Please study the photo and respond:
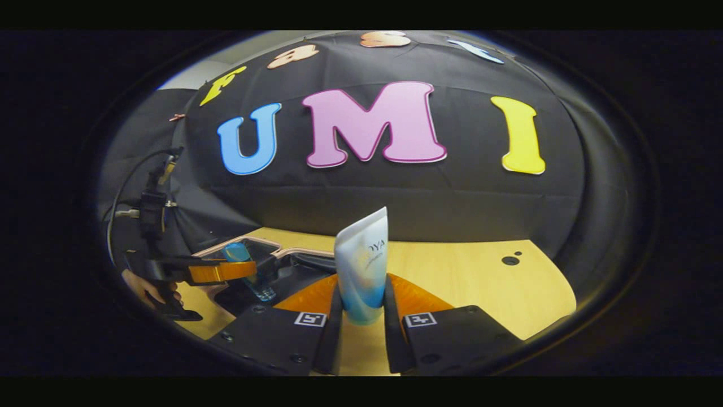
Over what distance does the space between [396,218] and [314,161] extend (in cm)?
29.4

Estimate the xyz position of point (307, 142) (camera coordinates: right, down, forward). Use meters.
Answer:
(-0.155, -0.210, 0.463)

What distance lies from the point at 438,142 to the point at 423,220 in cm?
24.4

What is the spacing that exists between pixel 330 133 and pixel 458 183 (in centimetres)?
36.7

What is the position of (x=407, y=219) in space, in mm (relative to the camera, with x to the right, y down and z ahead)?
(127, 37, 495)

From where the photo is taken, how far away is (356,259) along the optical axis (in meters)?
0.098

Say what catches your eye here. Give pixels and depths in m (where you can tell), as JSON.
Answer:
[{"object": "white-and-blue tube", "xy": [362, 266], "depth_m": 0.100}, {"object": "suitcase", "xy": [294, 266], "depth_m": 0.423}, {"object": "bottle", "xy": [236, 252]}]

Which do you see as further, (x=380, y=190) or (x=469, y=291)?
(x=380, y=190)

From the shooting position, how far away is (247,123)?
1.554 ft

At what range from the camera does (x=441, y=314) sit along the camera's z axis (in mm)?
67

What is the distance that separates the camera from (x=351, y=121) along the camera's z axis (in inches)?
16.54

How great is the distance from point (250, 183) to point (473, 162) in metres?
0.713

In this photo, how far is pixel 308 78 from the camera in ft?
1.378

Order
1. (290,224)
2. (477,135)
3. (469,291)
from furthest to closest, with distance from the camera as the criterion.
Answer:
(290,224)
(477,135)
(469,291)

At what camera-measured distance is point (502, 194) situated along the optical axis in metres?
0.387

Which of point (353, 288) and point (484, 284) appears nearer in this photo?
point (353, 288)

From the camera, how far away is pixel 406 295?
0.101 meters

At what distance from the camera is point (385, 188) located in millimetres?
467
